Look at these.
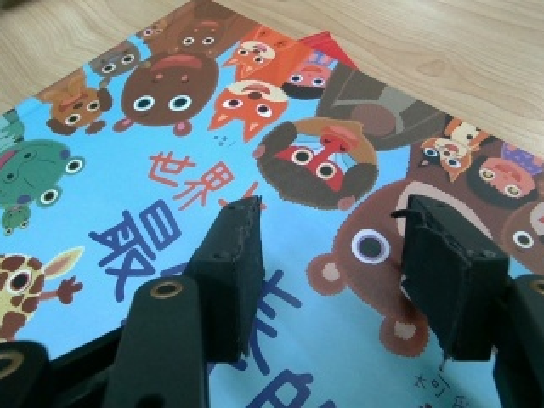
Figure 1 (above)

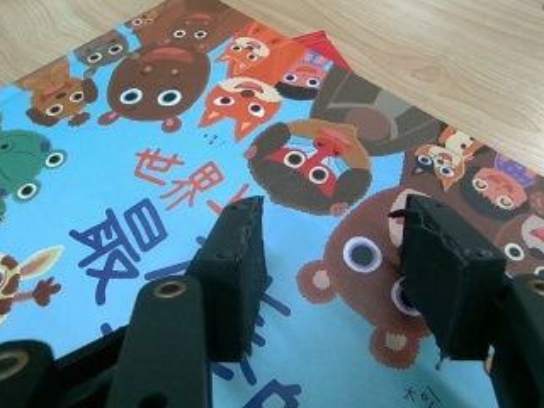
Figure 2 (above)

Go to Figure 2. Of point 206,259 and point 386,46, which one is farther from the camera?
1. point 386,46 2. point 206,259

1. point 386,46

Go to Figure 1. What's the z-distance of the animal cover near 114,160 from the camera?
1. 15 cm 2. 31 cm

1. 15 cm

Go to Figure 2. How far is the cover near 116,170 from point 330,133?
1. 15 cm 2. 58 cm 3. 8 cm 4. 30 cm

3. 8 cm

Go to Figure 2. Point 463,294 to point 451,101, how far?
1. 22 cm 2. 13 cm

2. 13 cm

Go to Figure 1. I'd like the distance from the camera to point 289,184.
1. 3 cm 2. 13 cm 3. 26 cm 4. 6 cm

2. 13 cm

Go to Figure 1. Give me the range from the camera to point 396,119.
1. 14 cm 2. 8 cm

1. 14 cm

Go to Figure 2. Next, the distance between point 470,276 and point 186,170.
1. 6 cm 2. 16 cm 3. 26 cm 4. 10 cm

4. 10 cm

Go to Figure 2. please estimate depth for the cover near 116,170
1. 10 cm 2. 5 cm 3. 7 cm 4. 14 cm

4. 14 cm

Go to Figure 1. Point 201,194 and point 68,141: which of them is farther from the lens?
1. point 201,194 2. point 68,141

2. point 68,141

